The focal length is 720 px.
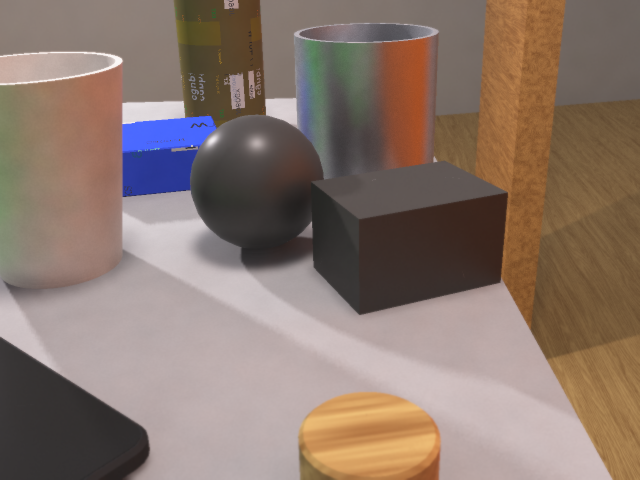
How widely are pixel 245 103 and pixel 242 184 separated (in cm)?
25.0

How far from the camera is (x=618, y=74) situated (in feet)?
13.916

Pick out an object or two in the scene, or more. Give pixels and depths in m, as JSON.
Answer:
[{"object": "mug", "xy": [367, 95], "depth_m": 0.384}, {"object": "block", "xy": [407, 234], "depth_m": 0.298}]

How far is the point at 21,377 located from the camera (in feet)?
0.827

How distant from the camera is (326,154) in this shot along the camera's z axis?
405 millimetres

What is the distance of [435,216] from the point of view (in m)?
0.300

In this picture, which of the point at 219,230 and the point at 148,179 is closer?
the point at 219,230

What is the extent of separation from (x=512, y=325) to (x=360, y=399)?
0.351 feet

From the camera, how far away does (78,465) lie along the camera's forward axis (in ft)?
0.688

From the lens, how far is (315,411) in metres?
0.205

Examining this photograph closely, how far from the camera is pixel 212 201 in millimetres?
337

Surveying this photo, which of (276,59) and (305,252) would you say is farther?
(276,59)

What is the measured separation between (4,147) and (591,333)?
1.826m

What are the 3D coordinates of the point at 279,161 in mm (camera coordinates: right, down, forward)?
(-19, -36, 332)

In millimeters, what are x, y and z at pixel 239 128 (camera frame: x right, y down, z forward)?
(-38, -52, 339)

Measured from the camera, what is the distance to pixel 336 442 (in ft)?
0.632

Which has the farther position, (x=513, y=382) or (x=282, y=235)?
(x=282, y=235)

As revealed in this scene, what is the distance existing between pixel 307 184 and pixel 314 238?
2.6cm
